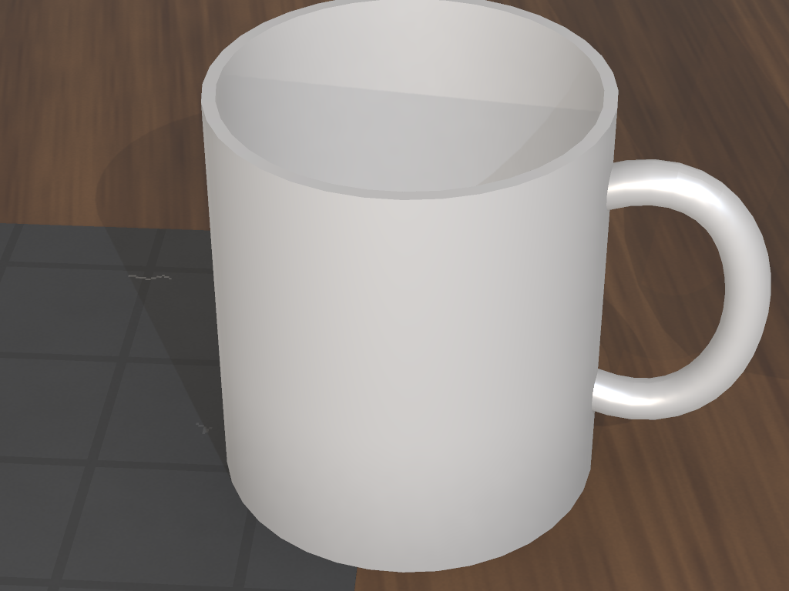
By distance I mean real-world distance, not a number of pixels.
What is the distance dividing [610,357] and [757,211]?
0.278 feet

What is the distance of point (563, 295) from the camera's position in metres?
0.402

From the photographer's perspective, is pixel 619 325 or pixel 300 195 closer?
pixel 300 195

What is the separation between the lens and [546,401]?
41.6 cm

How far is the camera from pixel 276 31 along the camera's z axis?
0.432 meters

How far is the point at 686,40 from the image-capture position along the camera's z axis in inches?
25.06

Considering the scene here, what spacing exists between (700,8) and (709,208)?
10.52 inches

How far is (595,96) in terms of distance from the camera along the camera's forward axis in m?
0.417

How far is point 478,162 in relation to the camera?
0.463 meters

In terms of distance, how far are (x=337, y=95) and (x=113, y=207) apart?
0.125 m

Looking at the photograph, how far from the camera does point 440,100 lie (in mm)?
456

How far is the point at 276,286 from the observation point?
396 millimetres

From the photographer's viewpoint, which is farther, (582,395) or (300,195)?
(582,395)

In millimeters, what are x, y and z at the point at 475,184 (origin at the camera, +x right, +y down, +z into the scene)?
(20, -27, 467)

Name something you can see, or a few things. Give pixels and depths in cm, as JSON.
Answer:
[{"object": "mug", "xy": [433, 305], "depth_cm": 38.7}]

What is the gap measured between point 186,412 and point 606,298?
0.395 feet

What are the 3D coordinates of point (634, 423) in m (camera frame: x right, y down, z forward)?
(0.060, 0.032, 0.473)

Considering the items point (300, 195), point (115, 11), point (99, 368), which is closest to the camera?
point (300, 195)
